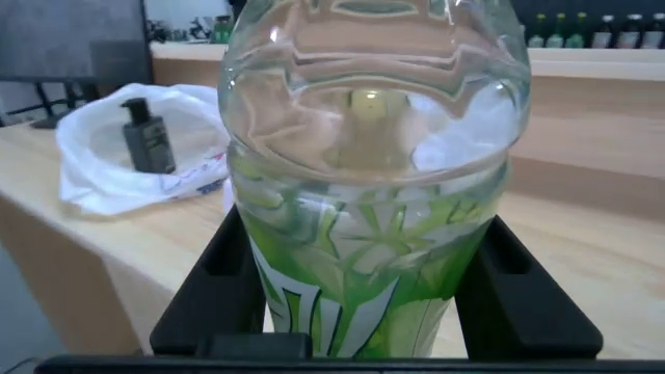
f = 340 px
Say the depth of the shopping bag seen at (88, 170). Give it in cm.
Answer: ~52.6 cm
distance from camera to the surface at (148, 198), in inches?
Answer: ~19.6 in
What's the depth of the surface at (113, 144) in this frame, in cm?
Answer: ~61.8 cm
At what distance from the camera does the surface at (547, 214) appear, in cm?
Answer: ~43.7 cm
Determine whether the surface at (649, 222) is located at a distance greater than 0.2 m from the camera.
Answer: yes
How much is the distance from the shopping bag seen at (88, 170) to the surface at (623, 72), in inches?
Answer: ~29.2 in
